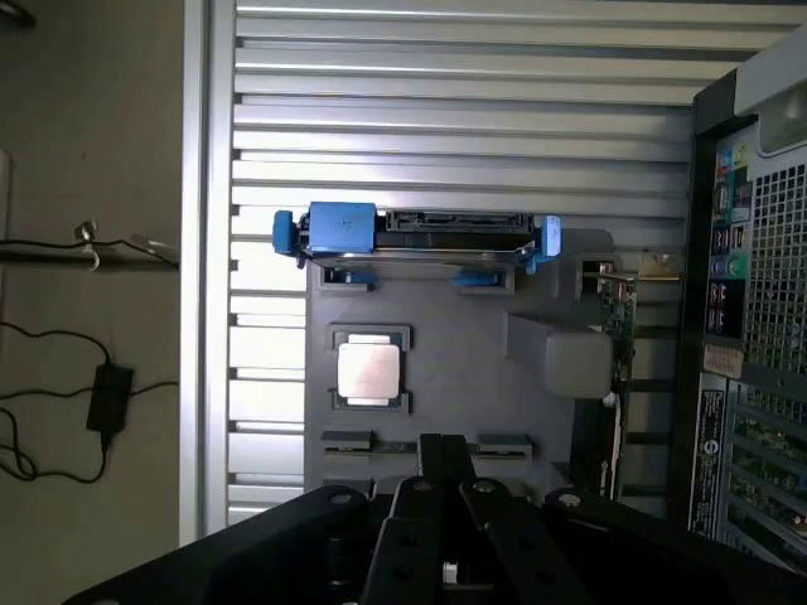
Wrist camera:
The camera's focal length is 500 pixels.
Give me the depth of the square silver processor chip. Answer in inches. The camera is 13.5 inches from the square silver processor chip.
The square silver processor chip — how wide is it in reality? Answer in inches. Roughly 1.6 inches.
